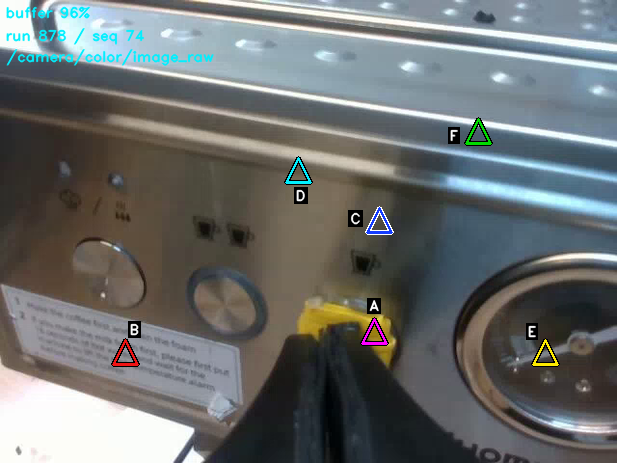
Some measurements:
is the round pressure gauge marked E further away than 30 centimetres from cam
No
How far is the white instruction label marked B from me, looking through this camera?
16.4 centimetres
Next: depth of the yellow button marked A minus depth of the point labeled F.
2.1 centimetres
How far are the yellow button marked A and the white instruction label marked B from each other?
7.9 centimetres
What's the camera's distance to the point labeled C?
11.1 centimetres
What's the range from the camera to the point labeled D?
11.1 centimetres
